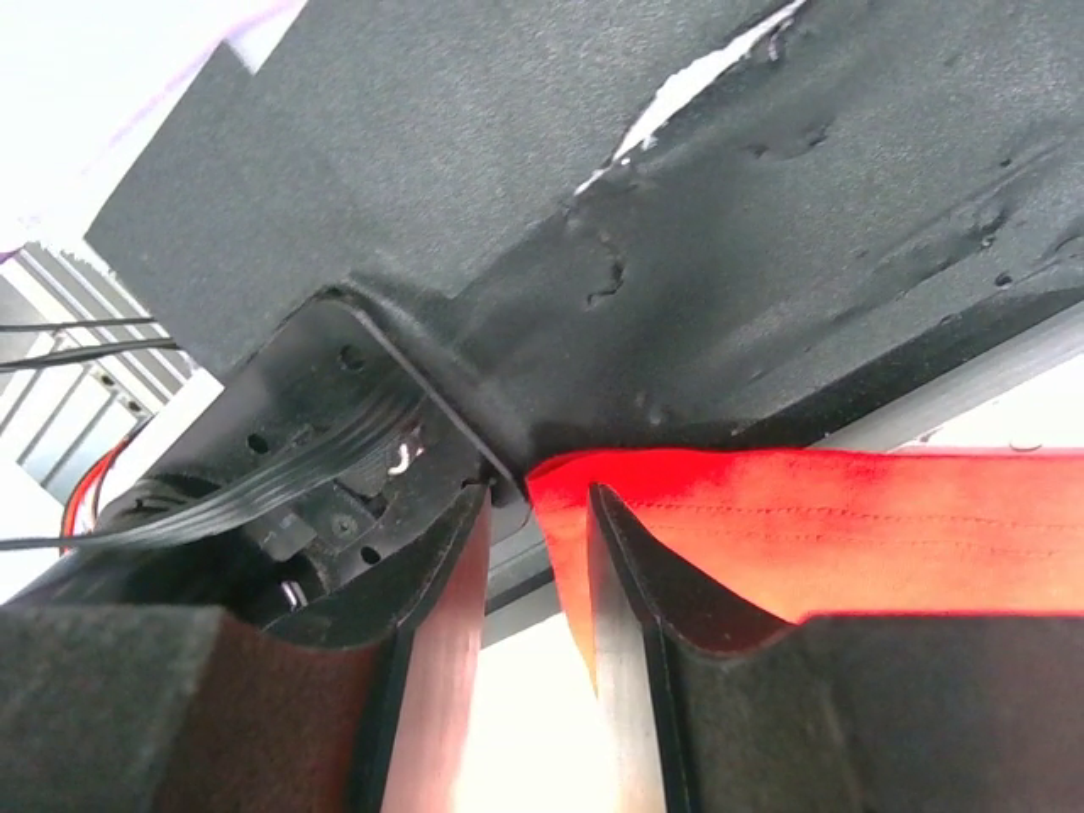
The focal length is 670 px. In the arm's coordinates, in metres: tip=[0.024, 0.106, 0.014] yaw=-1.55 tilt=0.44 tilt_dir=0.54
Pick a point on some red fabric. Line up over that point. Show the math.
Red fabric: pixel (807, 532)
Spot straight below the gripper: (544, 481)
Error right in the picture ≈ 0.058 m
Error up in the picture ≈ 0.000 m
Picture right, in the arm's axes = (cos(yaw), sin(yaw)) = (cos(-1.55), sin(-1.55)) = (0.021, -1.000)
Picture up, in the arm's axes = (-sin(yaw), cos(yaw)) = (1.000, 0.021)
Move = error right · picture right + error up · picture up = 0.058 · (0.021, -1.000) + 0.000 · (1.000, 0.021) = (0.001, -0.058) m
Target = tip + move = (0.024, 0.106) + (0.001, -0.058) = (0.025, 0.048) m
Length of the move = √(0.001² + (-0.058)²) = 0.058 m
Lined up to begin with (within 0.02 m)? 0.058 ≥ 0.02, so no
